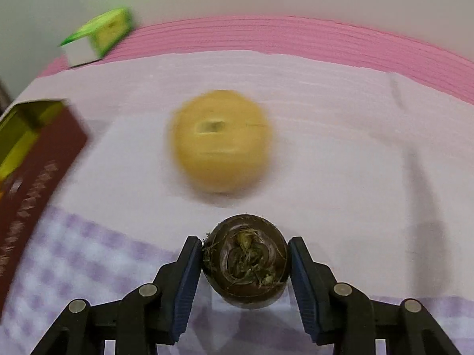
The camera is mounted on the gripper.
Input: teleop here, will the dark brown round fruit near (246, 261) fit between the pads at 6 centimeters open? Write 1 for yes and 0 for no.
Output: 1
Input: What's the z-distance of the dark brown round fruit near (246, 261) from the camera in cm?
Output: 9.9 centimeters
